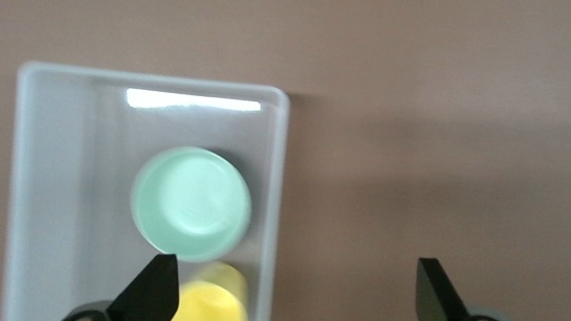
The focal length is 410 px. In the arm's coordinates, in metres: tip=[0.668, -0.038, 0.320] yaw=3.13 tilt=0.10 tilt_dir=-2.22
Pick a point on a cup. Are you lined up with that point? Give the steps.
Cup: pixel (189, 200)
Where the gripper would land: (300, 177)
Gap right in the picture ≈ -0.130 m
Gap up in the picture ≈ -0.025 m
Picture right, in the arm's axes = (cos(yaw), sin(yaw)) = (cos(3.13), sin(3.13)) = (-1.000, 0.012)
Picture up, in the arm's axes = (-sin(yaw), cos(yaw)) = (-0.012, -1.000)
Move = gap right × picture right + gap up × picture up = -0.130 × (-1.000, 0.012) + (-0.025) × (-0.012, -1.000) = (0.130, 0.023) m
Target = tip + move = (0.668, -0.038) + (0.130, 0.023) = (0.798, -0.015) m
Distance to move = √(0.130² + 0.023²) = 0.132 m
Lined up (within 0.02 m)? 0.132 ≥ 0.02, so no
